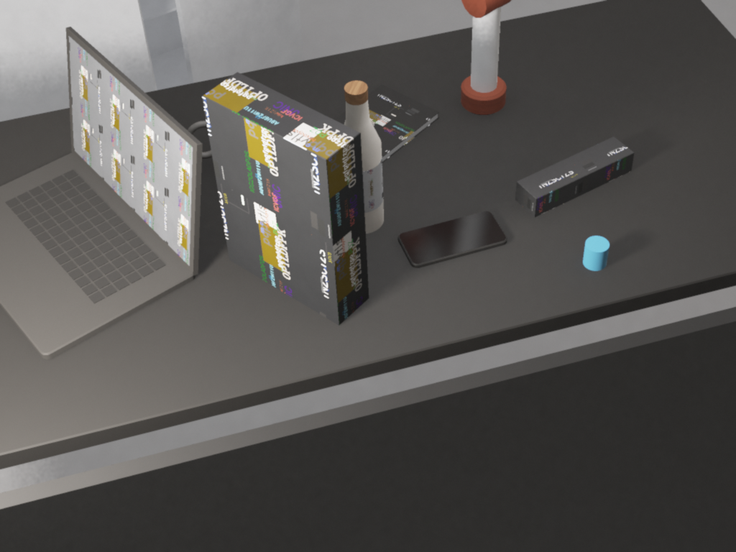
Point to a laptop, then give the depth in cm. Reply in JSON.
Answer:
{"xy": [100, 212], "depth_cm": 171.2}

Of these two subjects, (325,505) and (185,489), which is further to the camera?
(325,505)

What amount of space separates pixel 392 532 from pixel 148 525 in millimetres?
314

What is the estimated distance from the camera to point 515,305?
157.4 centimetres

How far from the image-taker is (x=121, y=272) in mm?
1625

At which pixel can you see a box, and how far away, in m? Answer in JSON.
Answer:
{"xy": [290, 195], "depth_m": 1.451}

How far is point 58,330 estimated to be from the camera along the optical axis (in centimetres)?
155.5

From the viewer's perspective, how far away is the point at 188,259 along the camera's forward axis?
1613 mm

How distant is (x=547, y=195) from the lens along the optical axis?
1673 mm

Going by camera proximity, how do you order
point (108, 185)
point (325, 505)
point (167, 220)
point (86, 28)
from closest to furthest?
point (325, 505)
point (167, 220)
point (108, 185)
point (86, 28)

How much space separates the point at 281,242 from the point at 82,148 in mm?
422

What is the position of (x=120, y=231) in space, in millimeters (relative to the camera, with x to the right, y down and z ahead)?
(-348, -62, 1682)

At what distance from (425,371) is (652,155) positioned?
824mm

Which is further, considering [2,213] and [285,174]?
[2,213]

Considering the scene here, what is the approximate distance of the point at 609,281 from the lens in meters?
1.599

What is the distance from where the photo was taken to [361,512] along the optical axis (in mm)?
1413

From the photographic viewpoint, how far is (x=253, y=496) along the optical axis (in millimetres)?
1329

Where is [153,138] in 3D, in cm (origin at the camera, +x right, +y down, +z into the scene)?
(-28.3, -18.2, 157.7)

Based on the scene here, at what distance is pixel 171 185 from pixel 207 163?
225 millimetres
